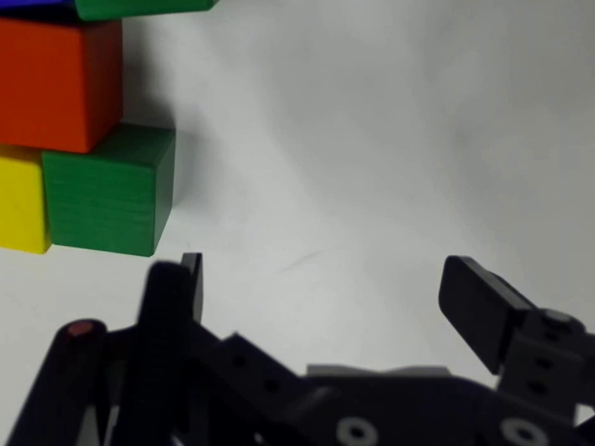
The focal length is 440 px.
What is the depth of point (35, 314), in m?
0.311
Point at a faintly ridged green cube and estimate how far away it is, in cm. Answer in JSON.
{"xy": [108, 185], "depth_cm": 19.5}
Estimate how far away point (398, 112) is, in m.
0.221
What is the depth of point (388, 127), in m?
0.225
